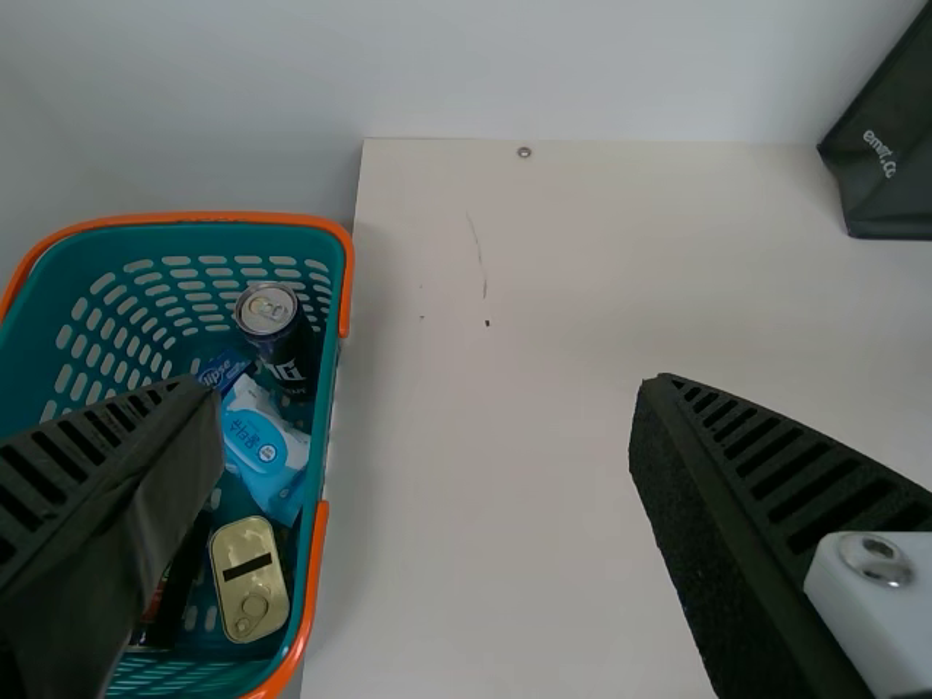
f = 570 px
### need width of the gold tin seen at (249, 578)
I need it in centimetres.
5.8 cm.

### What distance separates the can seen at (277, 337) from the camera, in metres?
0.487 m.

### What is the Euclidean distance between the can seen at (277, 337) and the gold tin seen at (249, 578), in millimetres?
211 mm.

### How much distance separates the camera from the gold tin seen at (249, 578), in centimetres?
48.9 cm.

